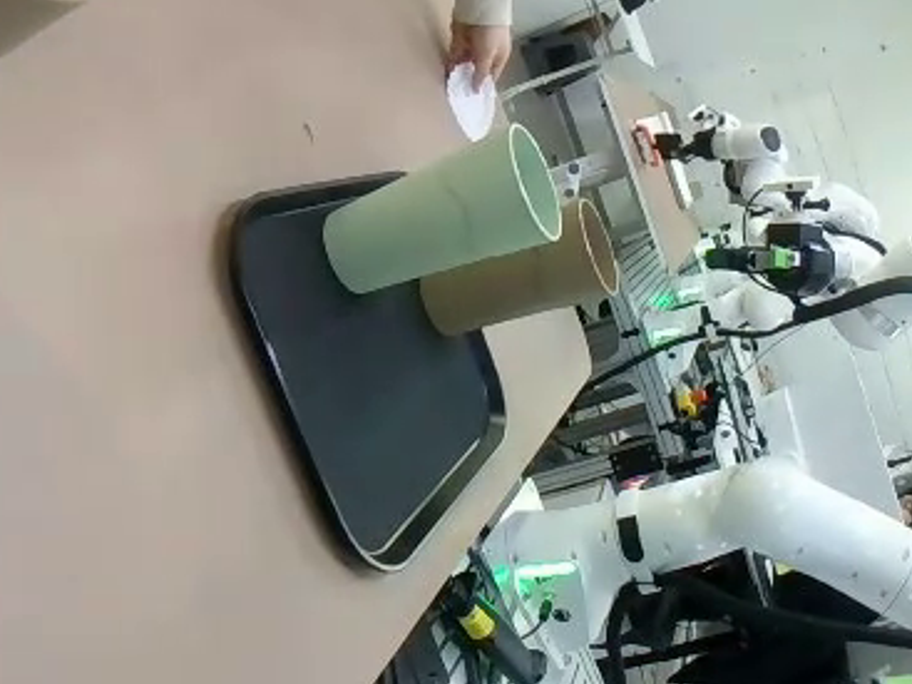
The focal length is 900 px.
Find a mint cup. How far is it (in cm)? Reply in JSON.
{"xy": [480, 202], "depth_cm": 58.3}
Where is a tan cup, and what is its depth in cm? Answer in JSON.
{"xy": [575, 269], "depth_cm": 71.7}
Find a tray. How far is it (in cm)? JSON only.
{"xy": [391, 406], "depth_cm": 66.3}
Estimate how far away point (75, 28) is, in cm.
41.5
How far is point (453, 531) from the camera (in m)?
0.71
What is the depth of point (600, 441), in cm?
296.5
